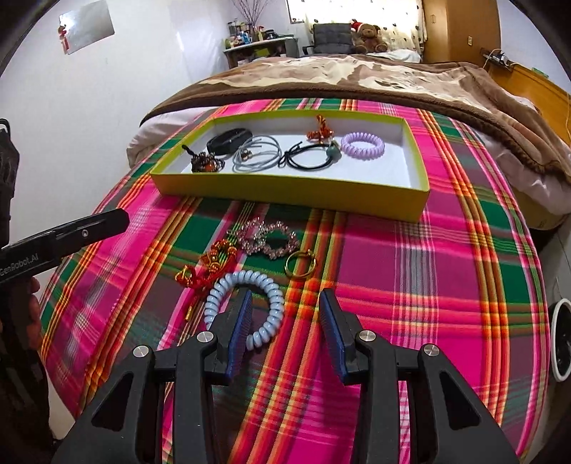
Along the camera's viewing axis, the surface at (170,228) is 19.7 cm out.
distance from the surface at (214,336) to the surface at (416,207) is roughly 15.5 cm
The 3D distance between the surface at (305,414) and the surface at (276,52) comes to 277.3 cm.
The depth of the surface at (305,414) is 9.0 cm.
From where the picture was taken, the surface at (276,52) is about 179.7 cm away.
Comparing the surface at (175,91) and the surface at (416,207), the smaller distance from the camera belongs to the surface at (416,207).
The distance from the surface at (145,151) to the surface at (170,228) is 69.5 cm.
